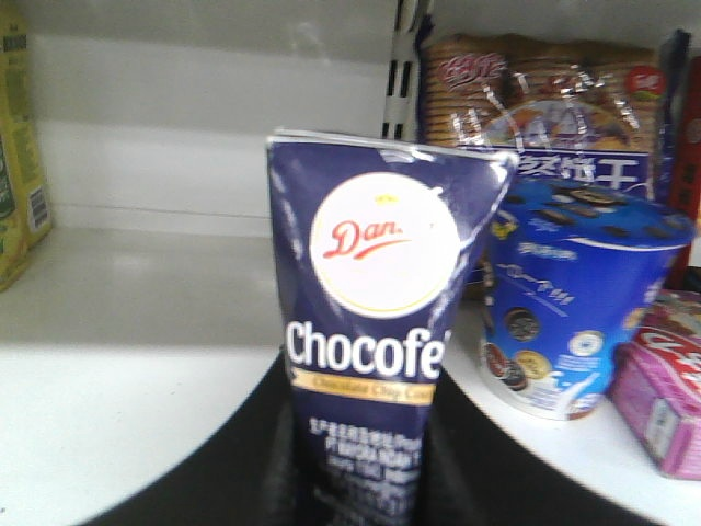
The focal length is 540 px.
The scene depth at the surface at 356,67 is 16.7 inches.
The straight-line distance between the cookies at pixel 377,328 and the surface at 231,48 is 15.0 inches.
The surface at 397,161 and the surface at 349,105 sit about 14.7 inches from each other.
